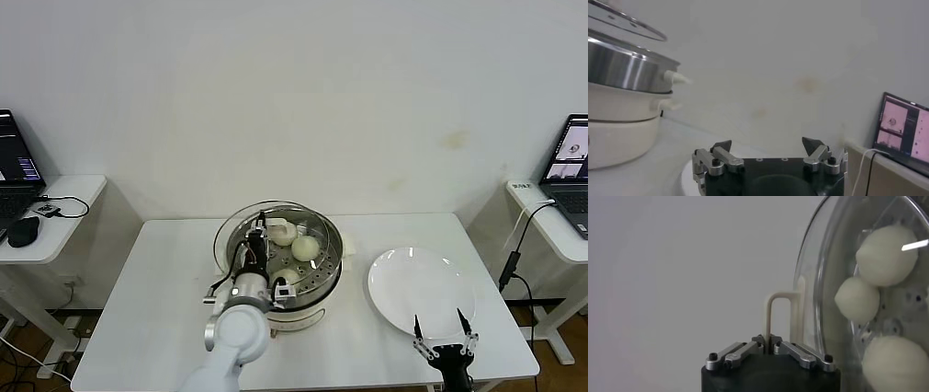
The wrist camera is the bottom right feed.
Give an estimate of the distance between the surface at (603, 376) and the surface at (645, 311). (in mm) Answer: 244 mm
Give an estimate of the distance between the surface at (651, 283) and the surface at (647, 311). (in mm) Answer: 90 mm
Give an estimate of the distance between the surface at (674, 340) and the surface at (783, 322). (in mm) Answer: 345 mm
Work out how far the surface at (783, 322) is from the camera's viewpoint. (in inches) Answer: 21.2 in
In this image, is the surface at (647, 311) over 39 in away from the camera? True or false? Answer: false
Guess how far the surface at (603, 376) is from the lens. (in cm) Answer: 54.3 cm
